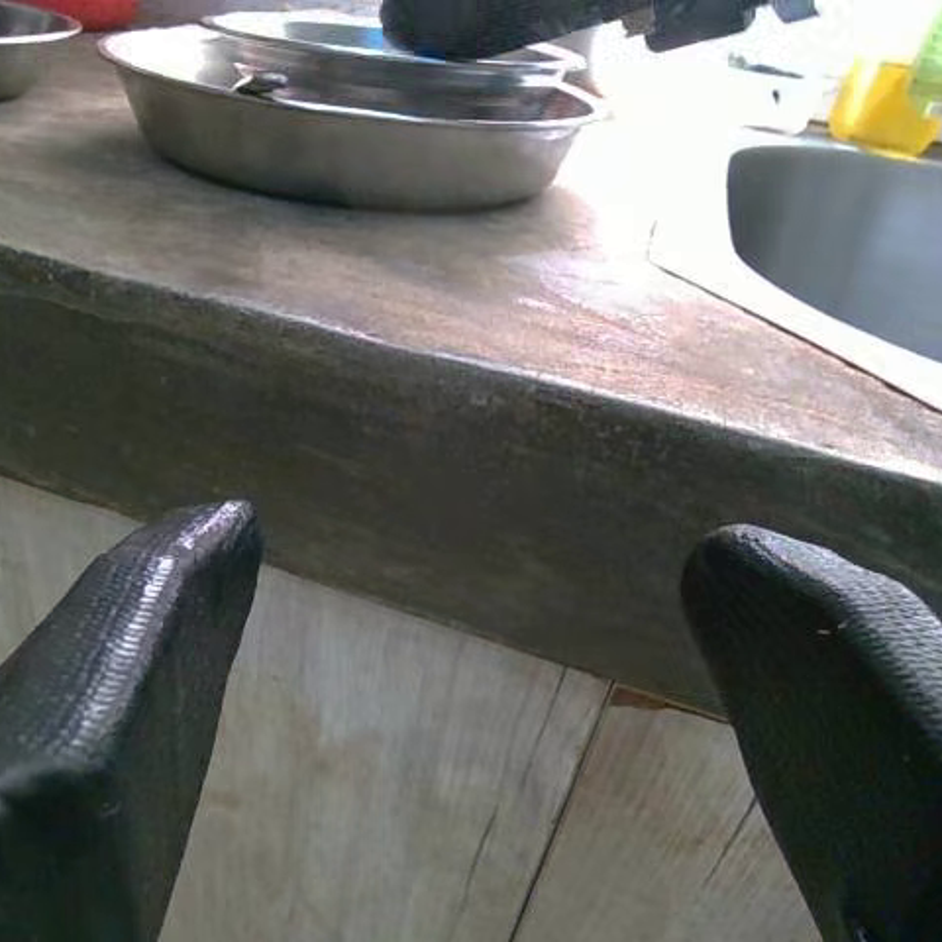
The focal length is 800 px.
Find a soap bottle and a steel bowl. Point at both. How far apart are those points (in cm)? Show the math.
Soap bottle: pixel (899, 87), depth ≈ 52.4 cm
Steel bowl: pixel (271, 142), depth ≈ 24.3 cm
Gap in the image plane ≈ 39.3 cm
Depth gap = 52.4 - 24.3 = 28.1 cm
Straight-line distance = √(gap in the image plane² + depth gap²) = √(39.3² + 28.1²) = 48.3 cm
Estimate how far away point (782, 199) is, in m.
0.531
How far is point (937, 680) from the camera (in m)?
0.065
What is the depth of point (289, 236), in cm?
23.2
